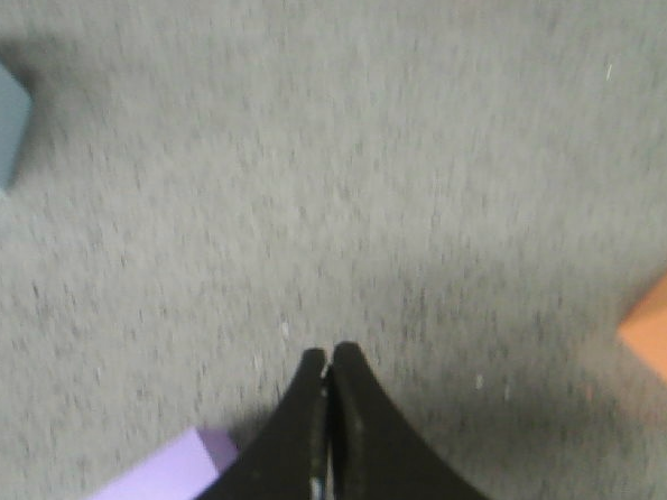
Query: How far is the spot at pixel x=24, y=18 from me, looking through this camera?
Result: Roughly 13.7 inches.
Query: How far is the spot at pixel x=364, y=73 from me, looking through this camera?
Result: Roughly 13.0 inches.
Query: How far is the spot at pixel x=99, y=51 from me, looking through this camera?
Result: Roughly 13.4 inches.
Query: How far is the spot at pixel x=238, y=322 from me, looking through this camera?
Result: Roughly 11.2 inches.
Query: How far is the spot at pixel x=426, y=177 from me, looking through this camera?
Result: Roughly 12.1 inches.
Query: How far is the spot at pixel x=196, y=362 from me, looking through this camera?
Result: Roughly 11.0 inches.
